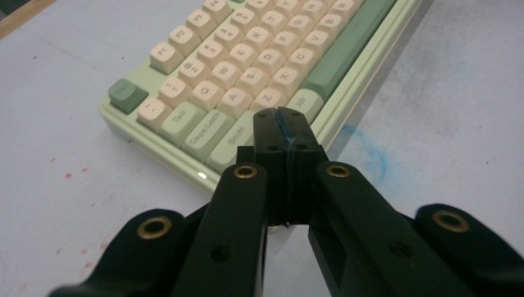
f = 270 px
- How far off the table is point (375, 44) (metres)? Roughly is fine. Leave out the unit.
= 0.02
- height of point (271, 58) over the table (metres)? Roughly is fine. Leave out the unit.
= 0.03
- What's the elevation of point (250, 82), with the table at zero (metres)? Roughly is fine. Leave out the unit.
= 0.03
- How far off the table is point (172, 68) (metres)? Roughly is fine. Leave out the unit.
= 0.03
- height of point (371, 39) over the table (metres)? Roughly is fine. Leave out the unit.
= 0.02
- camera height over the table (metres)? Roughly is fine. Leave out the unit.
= 0.15
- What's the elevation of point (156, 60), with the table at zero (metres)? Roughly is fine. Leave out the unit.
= 0.04
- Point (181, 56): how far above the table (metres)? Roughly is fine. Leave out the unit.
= 0.03
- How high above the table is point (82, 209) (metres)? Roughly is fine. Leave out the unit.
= 0.00
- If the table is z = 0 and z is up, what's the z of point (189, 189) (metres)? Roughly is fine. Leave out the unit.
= 0.00
